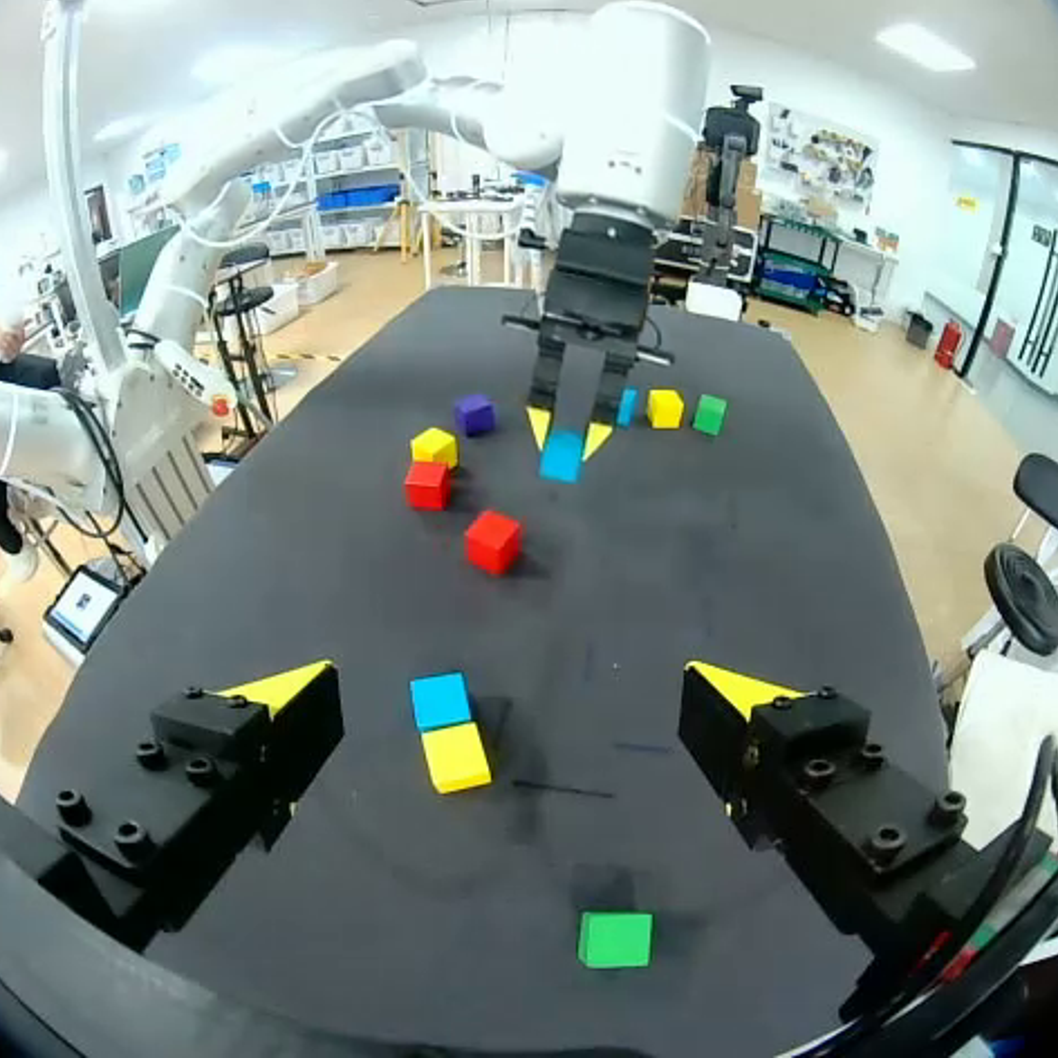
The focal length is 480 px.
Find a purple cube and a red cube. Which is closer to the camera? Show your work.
Purple cube: at (476, 418), depth: about 46.6 cm
Red cube: at (496, 536), depth: about 33.6 cm
Depths: 33.6 < 46.6
Closer to the camera: red cube
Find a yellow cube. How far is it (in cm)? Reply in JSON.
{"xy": [456, 756], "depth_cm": 22.0}
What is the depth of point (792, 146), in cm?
291.3
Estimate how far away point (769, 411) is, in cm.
54.0
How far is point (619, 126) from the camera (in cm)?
24.0
